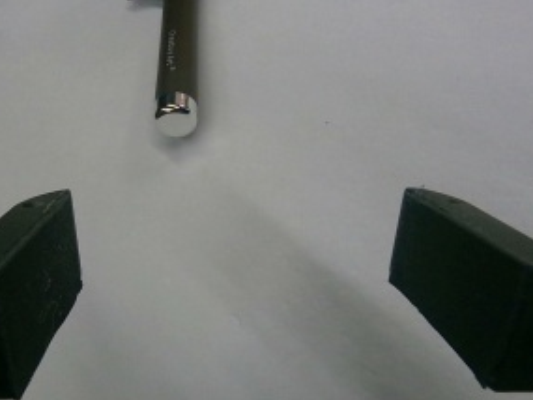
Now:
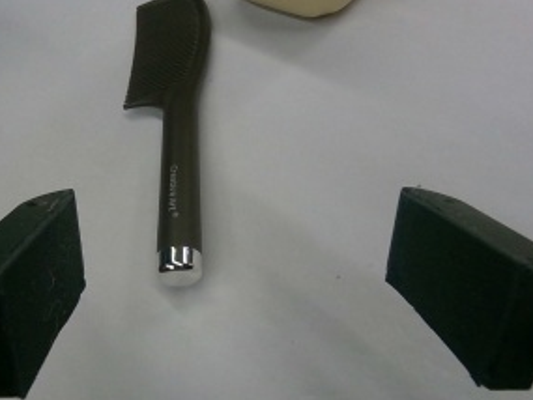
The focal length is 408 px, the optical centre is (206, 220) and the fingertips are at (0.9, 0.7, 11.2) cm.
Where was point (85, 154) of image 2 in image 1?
[89, 43]
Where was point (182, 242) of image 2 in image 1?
[178, 89]
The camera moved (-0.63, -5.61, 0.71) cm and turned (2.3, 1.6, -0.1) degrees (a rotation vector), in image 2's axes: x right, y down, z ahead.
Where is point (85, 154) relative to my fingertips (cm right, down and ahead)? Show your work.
Match in image 1: (89, 43)
Lens distortion: small
Corrected for the turn = (89, 43) rotated by (-2.3, -1.6, 0.1) degrees = (79, 61)
Disparity in y = 61 − 154 = -93 px
Pixels from centre = 61 − 220 = -159 px
Depth = (focal length × move down − pixels from centre × move ahead) / disparity = (408 × (-5.61) − (-159) × 0.71) / (-93) = (-2288.88 − (-112.89)) / (-93) = -2175.99 / (-93) = 23.4 cm
Right of the camera = (x − centre x) × depth / focal length = (85 − 206) × 23.4 / 408 = -6.9 cm
Down from the camera = (y − centre y) × depth / focal length = (154 − 220) × 23.4 / 408 = -3.8 cm
From the fingertips = (right, down, depth) − fingertips = (-6.9, -3.8, 23.4) − (0.9, 0.7, 11.2) = (-7.8, -4.5, 12.2) cm
Would closing now pinch that exact spot? no
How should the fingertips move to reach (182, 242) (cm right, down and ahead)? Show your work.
Match in image 1: (178, 89)
Lens distortion: small
Corrected for the turn = (178, 89) rotated by (-2.3, -1.6, 0.1) degrees = (167, 107)
Disparity in y = 107 − 242 = -135 px
Pixels from centre = 107 − 220 = -113 px
Depth = (focal length × move down − pixels from centre × move ahead) / disparity = (408 × (-5.61) − (-113) × 0.71) / (-135) = (-2288.88 − (-80.23)) / (-135) = -2208.65 / (-135) = 16.4 cm
Right of the camera = (x − centre x) × depth / focal length = (182 − 206) × 16.4 / 408 = -1.0 cm
Down from the camera = (y − centre y) × depth / focal length = (242 − 220) × 16.4 / 408 = 0.9 cm
From the fingertips = (right, down, depth) − fingertips = (-1.0, 0.9, 16.4) − (0.9, 0.7, 11.2) = (-1.9, 0.2, 5.2) cm
Would closing now pinch that exact spot? no
